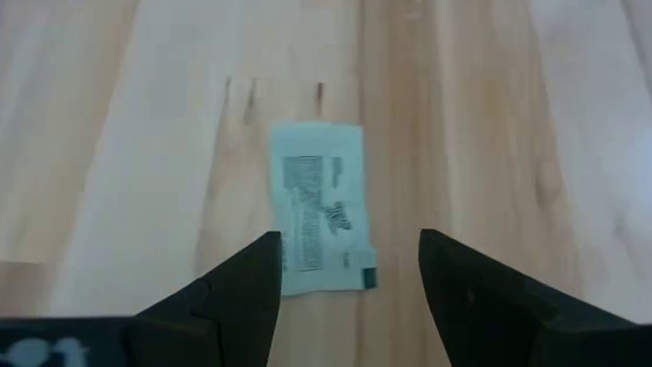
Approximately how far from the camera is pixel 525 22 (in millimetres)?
171

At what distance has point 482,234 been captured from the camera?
133 mm

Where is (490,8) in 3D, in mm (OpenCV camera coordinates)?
(76, -80, 173)

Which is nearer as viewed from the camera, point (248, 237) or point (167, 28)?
point (248, 237)

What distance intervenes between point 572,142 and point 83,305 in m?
0.185

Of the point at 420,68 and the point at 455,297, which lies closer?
the point at 455,297

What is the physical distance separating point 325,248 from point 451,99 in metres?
0.080

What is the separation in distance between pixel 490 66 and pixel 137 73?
0.479 feet

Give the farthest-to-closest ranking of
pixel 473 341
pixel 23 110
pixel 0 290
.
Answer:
pixel 23 110 → pixel 0 290 → pixel 473 341

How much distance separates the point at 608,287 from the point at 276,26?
16.0 cm

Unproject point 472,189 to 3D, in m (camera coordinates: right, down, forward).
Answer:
(0.054, 0.002, 0.139)

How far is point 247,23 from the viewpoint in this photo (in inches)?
6.34

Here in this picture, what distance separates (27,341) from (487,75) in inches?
6.63

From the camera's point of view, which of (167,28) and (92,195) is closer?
(92,195)

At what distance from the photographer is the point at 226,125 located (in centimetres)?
14.2

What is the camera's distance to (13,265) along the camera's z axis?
0.119 m

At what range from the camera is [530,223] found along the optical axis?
0.136 m

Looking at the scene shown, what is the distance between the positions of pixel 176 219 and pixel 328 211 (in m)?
0.052

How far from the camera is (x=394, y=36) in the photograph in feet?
0.535

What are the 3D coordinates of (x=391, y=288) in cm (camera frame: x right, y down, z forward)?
(2.2, 3.4, 12.4)

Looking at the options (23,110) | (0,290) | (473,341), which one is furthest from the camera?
(23,110)

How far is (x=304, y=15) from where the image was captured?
0.540 ft

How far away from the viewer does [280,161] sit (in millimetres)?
138
